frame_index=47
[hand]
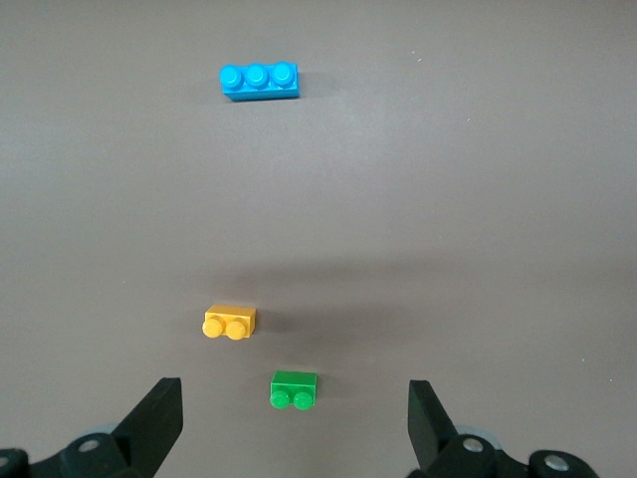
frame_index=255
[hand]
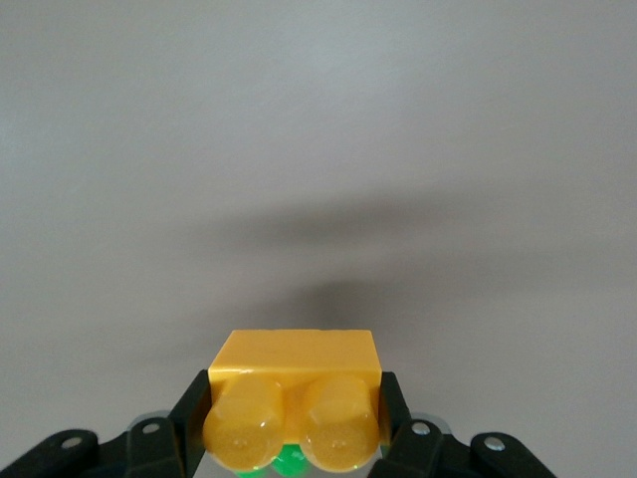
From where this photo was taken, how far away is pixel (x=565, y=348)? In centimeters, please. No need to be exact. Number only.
31
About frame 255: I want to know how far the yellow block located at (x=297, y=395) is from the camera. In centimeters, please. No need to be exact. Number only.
13
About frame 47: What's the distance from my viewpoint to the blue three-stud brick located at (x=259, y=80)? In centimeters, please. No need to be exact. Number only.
46
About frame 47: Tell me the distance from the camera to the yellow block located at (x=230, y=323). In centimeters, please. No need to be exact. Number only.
51
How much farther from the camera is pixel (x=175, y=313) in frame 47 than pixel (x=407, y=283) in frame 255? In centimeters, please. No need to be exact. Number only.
26
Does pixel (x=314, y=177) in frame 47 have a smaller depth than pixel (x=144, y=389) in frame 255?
no
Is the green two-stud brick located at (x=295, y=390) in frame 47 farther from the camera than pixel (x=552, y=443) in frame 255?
yes
